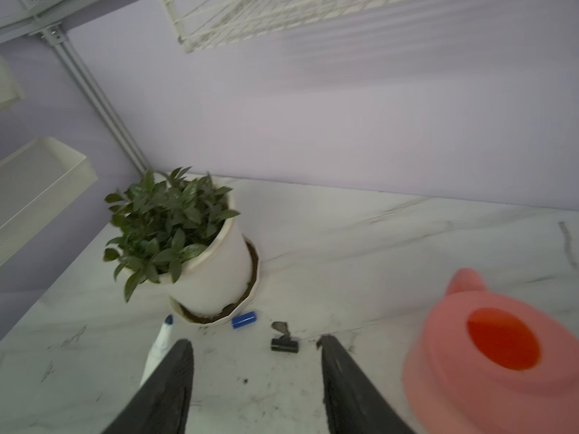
Once the image is turned upside down by a half-turn rotation, is the pink watering can at column 500, row 373 on the left or right of the blue pen cap at column 247, row 318? Answer: left
Suppose two grippers wait at opposite side edges of the image. Which one, right or left, has the longer reach to the pink watering can at column 500, row 373? Answer: left
To make the pink watering can at column 500, row 373 as far from the camera as the blue pen cap at column 247, row 318, which way would the pink watering can at column 500, row 373 need to move, away from the camera or toward the camera? Answer: away from the camera
